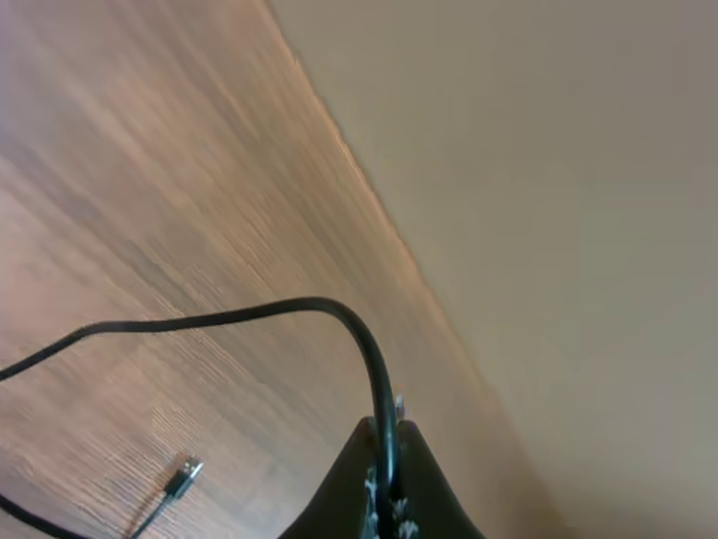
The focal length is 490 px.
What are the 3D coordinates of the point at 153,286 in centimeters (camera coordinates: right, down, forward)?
(-14.9, 1.2, 36.3)

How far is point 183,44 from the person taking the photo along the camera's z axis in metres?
0.39

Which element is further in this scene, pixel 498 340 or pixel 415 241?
pixel 498 340

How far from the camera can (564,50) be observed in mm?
353

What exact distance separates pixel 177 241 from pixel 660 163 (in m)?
0.39

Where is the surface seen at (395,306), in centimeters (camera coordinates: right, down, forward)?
(4.4, 4.3, 56.8)

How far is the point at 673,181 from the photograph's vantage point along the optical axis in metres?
0.38

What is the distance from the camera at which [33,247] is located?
1.020ft

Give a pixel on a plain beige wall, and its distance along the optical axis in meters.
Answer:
(631, 225), 0.425 meters

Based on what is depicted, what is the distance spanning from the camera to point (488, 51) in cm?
38.3

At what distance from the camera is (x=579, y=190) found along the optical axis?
0.43 meters

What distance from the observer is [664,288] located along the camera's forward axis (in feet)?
1.49

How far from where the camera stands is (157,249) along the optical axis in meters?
0.37

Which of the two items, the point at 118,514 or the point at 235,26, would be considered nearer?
the point at 118,514

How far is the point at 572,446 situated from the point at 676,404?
8.72 inches

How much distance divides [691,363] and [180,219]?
20.99 inches

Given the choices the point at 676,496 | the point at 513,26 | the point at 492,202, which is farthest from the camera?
the point at 676,496

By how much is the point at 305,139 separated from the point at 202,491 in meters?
0.32
